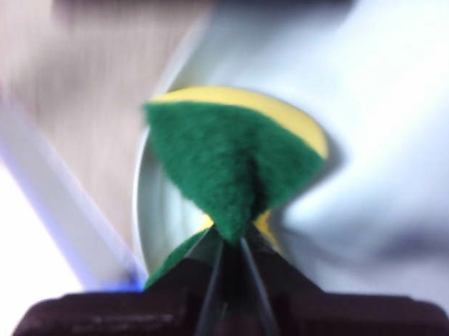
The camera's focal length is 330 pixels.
the cloth located at (233,160) camera range = 16.8 centimeters
the point at (364,174) camera distance = 21.0 centimeters
the plate located at (387,129) distance from the cloth located at (233,160) = 10.9 centimeters
